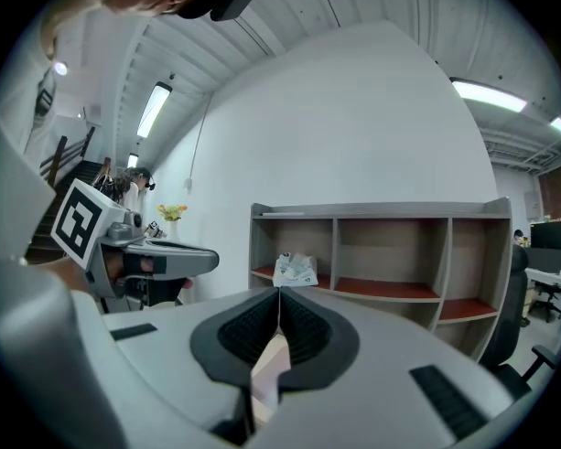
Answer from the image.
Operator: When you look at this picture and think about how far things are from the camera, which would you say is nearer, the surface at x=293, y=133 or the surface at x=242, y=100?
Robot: The surface at x=293, y=133
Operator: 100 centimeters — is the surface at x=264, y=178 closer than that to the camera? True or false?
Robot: True
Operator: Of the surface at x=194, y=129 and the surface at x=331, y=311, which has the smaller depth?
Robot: The surface at x=331, y=311
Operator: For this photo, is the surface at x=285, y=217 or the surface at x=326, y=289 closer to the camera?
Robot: The surface at x=326, y=289
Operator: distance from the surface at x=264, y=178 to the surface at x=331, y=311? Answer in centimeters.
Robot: 68.8 centimeters
